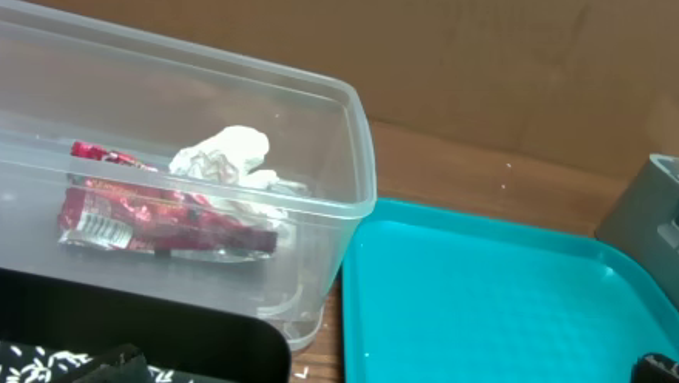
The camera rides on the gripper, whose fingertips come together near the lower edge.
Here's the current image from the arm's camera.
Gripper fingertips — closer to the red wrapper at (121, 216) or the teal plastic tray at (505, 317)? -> The red wrapper
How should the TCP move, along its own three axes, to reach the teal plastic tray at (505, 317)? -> Right 8.7 cm / down 18.0 cm / forward 23.4 cm
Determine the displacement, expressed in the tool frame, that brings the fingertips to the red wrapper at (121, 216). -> Left 12.7 cm / down 4.0 cm / forward 13.5 cm
